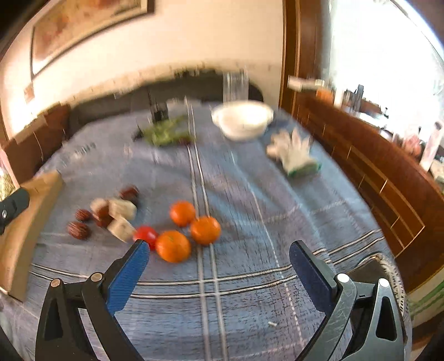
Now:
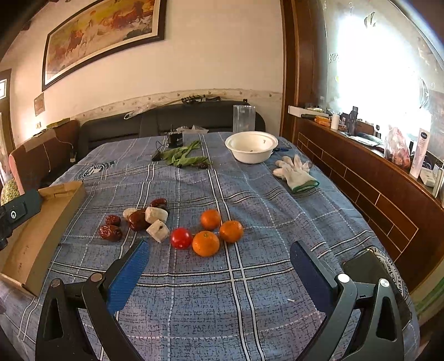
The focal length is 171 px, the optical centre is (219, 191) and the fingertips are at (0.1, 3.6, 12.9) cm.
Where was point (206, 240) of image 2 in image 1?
[172, 243]
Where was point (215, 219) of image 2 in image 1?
[187, 214]
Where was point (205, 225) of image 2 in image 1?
[176, 222]
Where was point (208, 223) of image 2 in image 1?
[179, 220]
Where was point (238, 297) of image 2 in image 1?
[207, 318]
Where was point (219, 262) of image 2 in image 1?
[190, 270]
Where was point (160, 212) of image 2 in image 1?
[125, 206]
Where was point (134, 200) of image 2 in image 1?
[108, 190]
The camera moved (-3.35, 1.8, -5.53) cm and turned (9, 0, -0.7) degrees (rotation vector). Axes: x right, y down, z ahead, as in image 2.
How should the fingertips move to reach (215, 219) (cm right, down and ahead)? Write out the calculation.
Same point in image 1: (187, 214)
Lens distortion: small
Corrected for the turn = (187, 214) rotated by (-9, 0, 0.7) degrees = (185, 242)
Parallax in x = 185 − 215 = -30 px
Pixels from centre = 185 − 219 = -34 px
Depth = (focal length × move right − pixels from centre × move ahead) ÷ parallax = (171 × (-3.35) − (-34) × (-5.53)) ÷ (-30) = (-572.85 − 188.02) ÷ (-30) = -760.87 ÷ (-30) = 25.4 cm
Right of the camera = (x − centre x) × depth ÷ focal length = (215 − 219) × 25.4 ÷ 171 = -0.6 cm
Down from the camera = (y − centre y) × depth ÷ focal length = (219 − 191) × 25.4 ÷ 171 = 4.2 cm
From the fingertips = (right, down, depth) − fingertips = (-0.6, 4.2, 25.4) − (0.1, 3.6, 12.9) = (-0.7, 0.6, 12.5) cm
Between the fingers? no
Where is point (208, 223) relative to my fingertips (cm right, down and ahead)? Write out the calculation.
Same point in image 1: (179, 220)
Lens distortion: small
Corrected for the turn = (179, 220) rotated by (-9, 0, 0.7) degrees = (177, 248)
Parallax in x = 177 − 208 = -31 px
Pixels from centre = 177 − 219 = -42 px
Depth = (focal length × move right − pixels from centre × move ahead) ÷ parallax = (171 × (-3.35) − (-42) × (-5.53)) ÷ (-31) = (-572.85 − 232.26) ÷ (-31) = -805.11 ÷ (-31) = 26.0 cm
Right of the camera ≈ -1.6 cm
Down from the camera ≈ 5.0 cm
From the fingertips = (right, down, depth) − fingertips = (-1.6, 5.0, 26.0) − (0.1, 3.6, 12.9) = (-1.7, 1.4, 13.1) cm
Between the fingers? no
